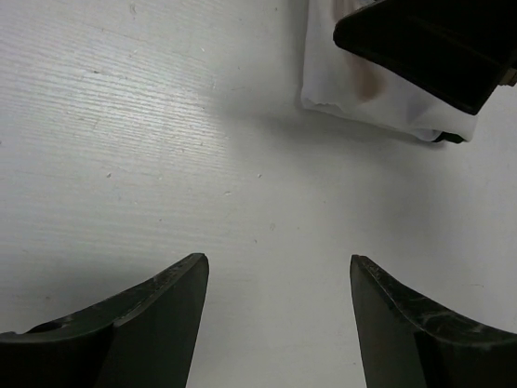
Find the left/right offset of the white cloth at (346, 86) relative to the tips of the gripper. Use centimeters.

right 5.0 cm

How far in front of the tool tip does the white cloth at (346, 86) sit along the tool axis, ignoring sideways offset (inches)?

7.7 in

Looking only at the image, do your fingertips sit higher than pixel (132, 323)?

yes

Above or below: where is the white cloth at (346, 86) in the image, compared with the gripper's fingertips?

above

